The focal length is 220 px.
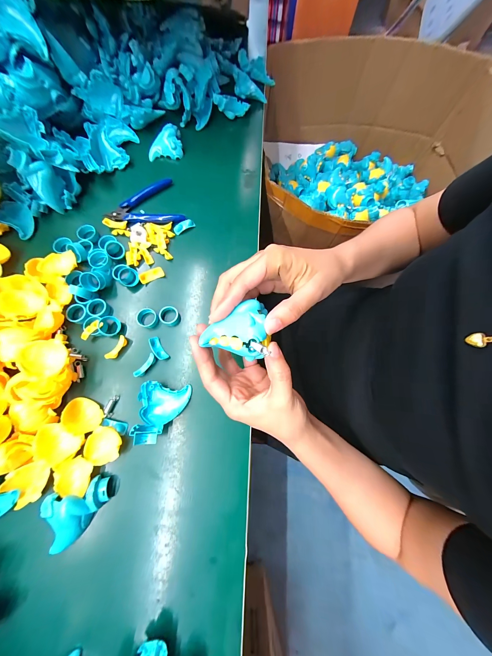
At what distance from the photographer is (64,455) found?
9.59 inches

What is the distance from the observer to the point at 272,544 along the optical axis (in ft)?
2.673

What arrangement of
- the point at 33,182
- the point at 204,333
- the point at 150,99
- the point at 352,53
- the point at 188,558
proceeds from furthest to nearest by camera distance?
1. the point at 352,53
2. the point at 150,99
3. the point at 33,182
4. the point at 188,558
5. the point at 204,333

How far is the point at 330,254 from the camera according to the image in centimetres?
21.2

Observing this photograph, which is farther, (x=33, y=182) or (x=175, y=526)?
(x=33, y=182)

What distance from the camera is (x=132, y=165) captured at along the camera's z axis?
37.0cm

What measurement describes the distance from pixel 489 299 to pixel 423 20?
4.303ft

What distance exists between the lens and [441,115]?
66.1 centimetres

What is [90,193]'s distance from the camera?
0.356 metres

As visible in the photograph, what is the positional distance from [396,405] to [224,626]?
28.6cm

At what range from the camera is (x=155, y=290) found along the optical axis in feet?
1.054

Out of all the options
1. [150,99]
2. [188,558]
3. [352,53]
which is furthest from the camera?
[352,53]

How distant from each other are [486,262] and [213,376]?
0.232 m

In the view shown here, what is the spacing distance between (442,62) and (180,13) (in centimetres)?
68.1

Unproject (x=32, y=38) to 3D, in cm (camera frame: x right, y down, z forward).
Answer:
(-27.5, -37.5, 28.4)

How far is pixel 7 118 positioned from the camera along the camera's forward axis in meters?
0.278

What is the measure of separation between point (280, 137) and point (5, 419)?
0.914m

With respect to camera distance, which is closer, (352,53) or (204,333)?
(204,333)

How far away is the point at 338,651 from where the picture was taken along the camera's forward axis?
760 millimetres

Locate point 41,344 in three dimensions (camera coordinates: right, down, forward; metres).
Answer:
(-0.230, 0.018, 0.246)

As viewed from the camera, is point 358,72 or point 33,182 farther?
point 358,72

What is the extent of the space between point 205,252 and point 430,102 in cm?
86.4

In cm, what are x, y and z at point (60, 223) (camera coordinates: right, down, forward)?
(-28.7, -16.2, 33.9)
